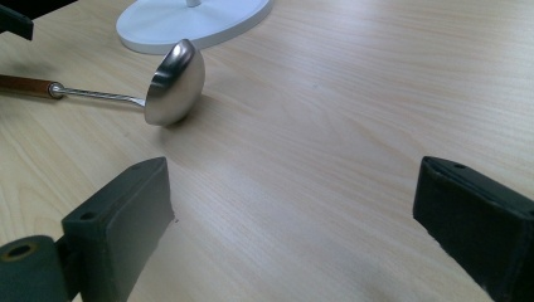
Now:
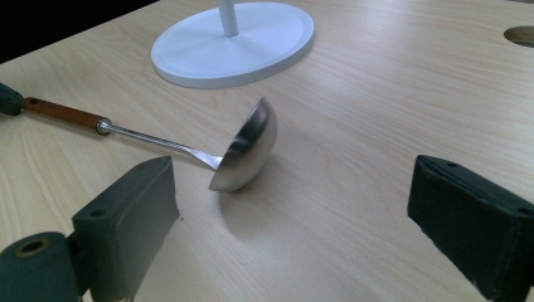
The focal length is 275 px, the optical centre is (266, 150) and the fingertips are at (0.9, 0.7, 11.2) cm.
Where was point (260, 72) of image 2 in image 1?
[220, 34]
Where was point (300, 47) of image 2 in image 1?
[258, 9]
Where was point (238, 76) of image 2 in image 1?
[200, 39]
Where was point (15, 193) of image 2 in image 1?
out of view
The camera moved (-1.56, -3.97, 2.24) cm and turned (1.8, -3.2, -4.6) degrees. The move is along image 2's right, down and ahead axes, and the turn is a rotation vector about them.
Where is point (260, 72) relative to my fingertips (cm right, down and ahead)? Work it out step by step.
Same point in image 1: (220, 34)
Lens distortion: small
With the camera's turn undone = (220, 34) rotated by (-1.8, 3.2, 4.6) degrees = (245, 42)
Parallax in y = 42 − 72 = -30 px
Pixels from centre = 42 − 150 = -108 px
Depth = (focal length × move down − pixels from centre × move ahead) / parallax = (275 × (-3.97) − (-108) × 2.24) / (-30) = (-1091.75 − (-241.92)) / (-30) = -849.83 / (-30) = 28.3 cm
Right of the camera = (x − centre x) × depth / focal length = (260 − 266) × 28.3 / 275 = -0.6 cm
Down from the camera = (y − centre y) × depth / focal length = (72 − 150) × 28.3 / 275 = -8.0 cm
From the fingertips = (right, down, depth) − fingertips = (-0.6, -8.0, 28.3) − (0.9, 0.7, 11.2) = (-1.5, -8.7, 17.1) cm
Is that point where the fingertips would close? no
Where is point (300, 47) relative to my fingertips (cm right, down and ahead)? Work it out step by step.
Same point in image 1: (258, 9)
Lens distortion: small
With the camera's turn undone = (258, 9) rotated by (-1.8, 3.2, 4.6) degrees = (284, 20)
Parallax in y = 20 − 47 = -27 px
Pixels from centre = 20 − 150 = -130 px
Depth = (focal length × move down − pixels from centre × move ahead) / parallax = (275 × (-3.97) − (-130) × 2.24) / (-27) = (-1091.75 − (-291.2)) / (-27) = -800.55 / (-27) = 29.6 cm
Right of the camera = (x − centre x) × depth / focal length = (300 − 266) × 29.6 / 275 = 3.7 cm
Down from the camera = (y − centre y) × depth / focal length = (47 − 150) × 29.6 / 275 = -11.1 cm
From the fingertips = (right, down, depth) − fingertips = (3.7, -11.1, 29.6) − (0.9, 0.7, 11.2) = (2.8, -11.8, 18.4) cm
Is that point where the fingertips would close? no
